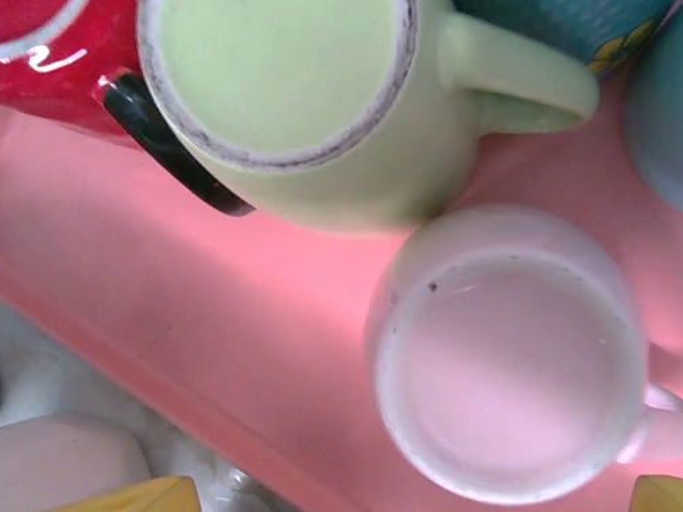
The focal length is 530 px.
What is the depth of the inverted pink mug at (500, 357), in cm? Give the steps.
True span ~ 5.9 cm
Edges: (373, 381), (644, 330)
Span in the image = sqrt((644 - 373)**2 + (381 - 330)**2) = 276 px
Depth = focal length * true span / span in the image = 530 * 5.9 / 276 = 11.3 cm
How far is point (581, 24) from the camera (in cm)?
13.5
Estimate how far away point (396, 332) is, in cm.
11.7
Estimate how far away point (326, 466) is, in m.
0.222
